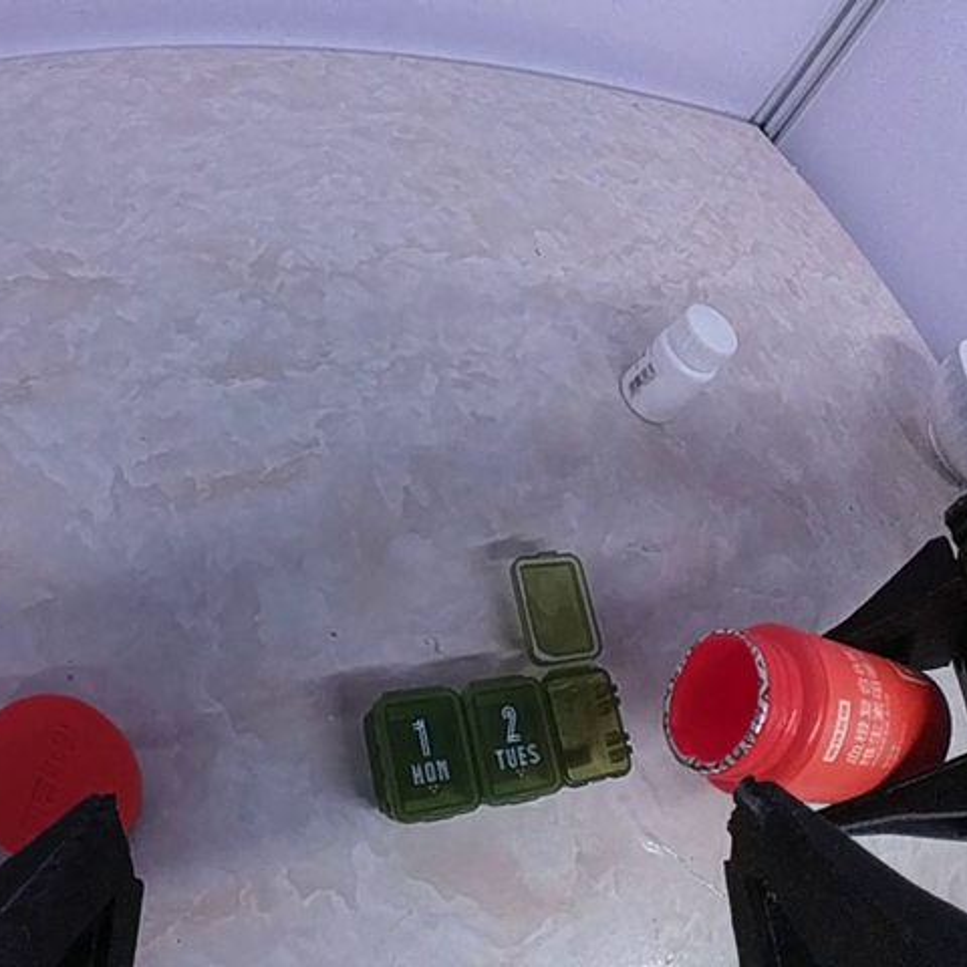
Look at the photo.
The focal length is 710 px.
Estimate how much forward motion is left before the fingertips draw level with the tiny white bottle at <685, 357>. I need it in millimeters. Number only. 234
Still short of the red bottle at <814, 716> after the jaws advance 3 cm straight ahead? Yep
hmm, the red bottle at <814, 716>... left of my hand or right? right
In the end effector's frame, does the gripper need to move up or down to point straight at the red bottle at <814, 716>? down
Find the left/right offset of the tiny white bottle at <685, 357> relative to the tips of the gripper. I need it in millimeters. right 119
